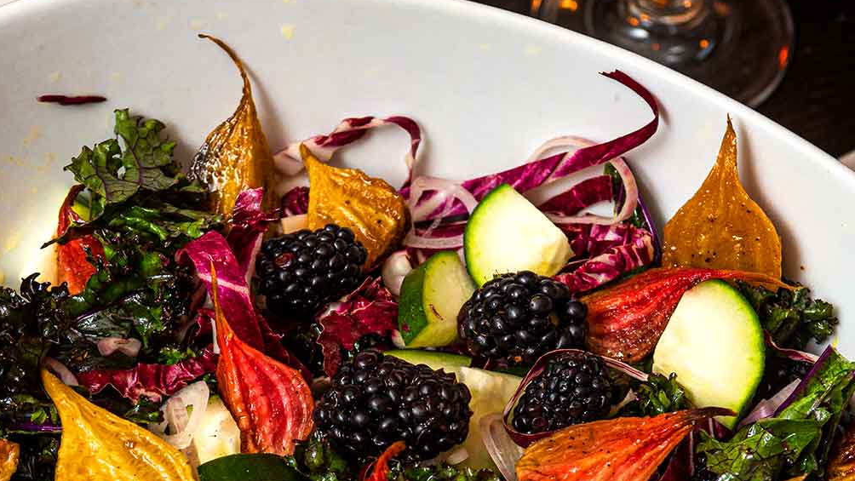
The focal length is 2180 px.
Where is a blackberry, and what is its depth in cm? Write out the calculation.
Location: (392, 408)
Edge pixels: (317, 405), (470, 411)
Size in the image = √((470 - 317)² + (411 - 405)²) = 153 px
True size ≈ 2.9 cm
Distance = focal length · true size / size in the image = 2180 · 2.9 / 153 = 41.3 cm
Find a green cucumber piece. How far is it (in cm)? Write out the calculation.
Location: (714, 348)
Edge pixels: (703, 282), (728, 425)
Size in the image = √((728 - 703)² + (425 - 282)²) = 145 px
True size ≈ 2.9 cm
Distance = focal length · true size / size in the image = 2180 · 2.9 / 145 = 43.6 cm
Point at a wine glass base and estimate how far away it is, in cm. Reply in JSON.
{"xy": [696, 46], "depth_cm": 57.7}
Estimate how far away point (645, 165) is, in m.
0.470
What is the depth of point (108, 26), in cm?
46.6
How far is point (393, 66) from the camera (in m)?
0.475
